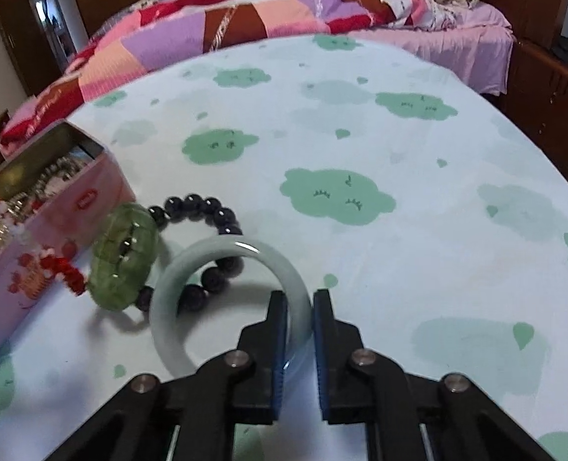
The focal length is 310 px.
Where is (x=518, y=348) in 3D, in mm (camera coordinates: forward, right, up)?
(98, 104, -54)

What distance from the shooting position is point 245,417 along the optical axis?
0.218 feet

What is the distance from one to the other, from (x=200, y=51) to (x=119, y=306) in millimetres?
786

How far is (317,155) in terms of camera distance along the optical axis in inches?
7.98

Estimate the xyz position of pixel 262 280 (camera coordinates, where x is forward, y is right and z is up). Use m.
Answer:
(0.152, -0.011, -0.025)

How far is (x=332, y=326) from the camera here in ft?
0.310

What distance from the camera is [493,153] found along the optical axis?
0.574ft

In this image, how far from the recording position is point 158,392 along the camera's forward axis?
65 millimetres

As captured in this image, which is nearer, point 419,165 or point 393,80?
point 419,165

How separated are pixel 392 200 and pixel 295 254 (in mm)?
65

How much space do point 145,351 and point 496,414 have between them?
0.148m

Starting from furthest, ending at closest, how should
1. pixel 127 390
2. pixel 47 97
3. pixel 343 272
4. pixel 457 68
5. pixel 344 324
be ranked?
pixel 457 68
pixel 47 97
pixel 343 272
pixel 344 324
pixel 127 390

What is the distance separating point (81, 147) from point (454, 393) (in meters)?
0.341

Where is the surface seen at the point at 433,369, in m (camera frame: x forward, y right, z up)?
(0.107, 0.062, -0.059)

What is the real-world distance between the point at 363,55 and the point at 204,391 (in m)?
0.340

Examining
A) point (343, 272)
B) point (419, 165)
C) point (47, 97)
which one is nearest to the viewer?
point (343, 272)

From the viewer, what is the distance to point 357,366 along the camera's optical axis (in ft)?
0.245

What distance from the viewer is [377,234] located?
6.17 inches

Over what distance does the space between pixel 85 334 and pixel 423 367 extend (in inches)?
6.94

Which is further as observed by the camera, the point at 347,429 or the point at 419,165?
the point at 419,165

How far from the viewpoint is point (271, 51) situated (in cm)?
32.8

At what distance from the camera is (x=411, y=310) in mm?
126
